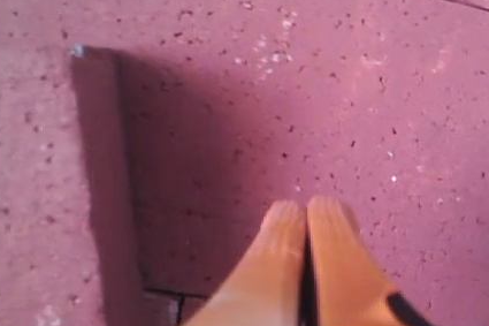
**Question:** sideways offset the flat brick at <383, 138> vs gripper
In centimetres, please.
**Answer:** right 2.7

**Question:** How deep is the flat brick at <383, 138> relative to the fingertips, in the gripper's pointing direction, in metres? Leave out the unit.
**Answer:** 0.082

